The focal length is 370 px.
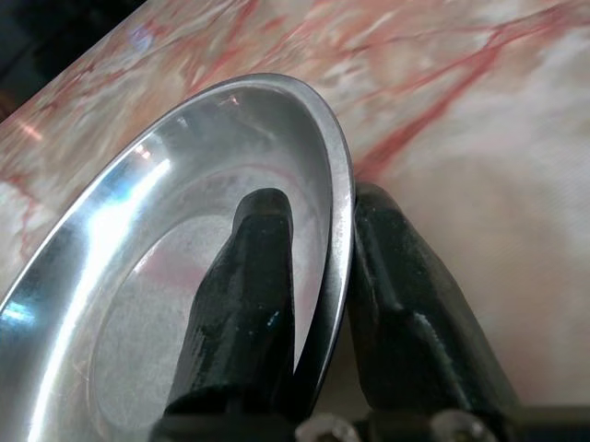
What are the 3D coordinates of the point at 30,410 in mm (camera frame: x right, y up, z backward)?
(-117, -85, -164)

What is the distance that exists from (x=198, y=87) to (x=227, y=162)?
7.41 inches

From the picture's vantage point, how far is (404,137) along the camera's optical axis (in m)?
0.162

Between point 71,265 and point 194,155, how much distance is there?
90 millimetres

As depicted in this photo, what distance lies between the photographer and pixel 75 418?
156 millimetres

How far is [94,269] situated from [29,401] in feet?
0.217

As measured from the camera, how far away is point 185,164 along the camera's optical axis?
0.199 metres

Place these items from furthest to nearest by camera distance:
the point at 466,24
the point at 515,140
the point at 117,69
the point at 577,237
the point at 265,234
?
the point at 117,69, the point at 466,24, the point at 515,140, the point at 577,237, the point at 265,234

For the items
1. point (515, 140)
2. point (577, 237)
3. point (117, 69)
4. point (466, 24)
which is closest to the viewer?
point (577, 237)

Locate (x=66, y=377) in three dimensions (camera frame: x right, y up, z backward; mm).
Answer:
(-107, -75, -173)

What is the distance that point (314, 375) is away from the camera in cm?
6.7

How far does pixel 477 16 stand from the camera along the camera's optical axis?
18.6 centimetres

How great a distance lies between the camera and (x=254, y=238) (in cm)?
7.3

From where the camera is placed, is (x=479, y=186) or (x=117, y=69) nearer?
(x=479, y=186)

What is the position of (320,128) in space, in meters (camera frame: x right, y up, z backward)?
(0.008, 0.028, -0.115)

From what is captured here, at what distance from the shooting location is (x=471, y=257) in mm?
113

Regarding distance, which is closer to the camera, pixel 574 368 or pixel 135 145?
pixel 574 368

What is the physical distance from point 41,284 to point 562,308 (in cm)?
22.3

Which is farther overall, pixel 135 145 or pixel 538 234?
pixel 135 145

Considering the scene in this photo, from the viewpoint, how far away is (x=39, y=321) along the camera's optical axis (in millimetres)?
186

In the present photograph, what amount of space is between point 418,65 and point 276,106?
84 millimetres

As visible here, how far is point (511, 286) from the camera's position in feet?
0.339
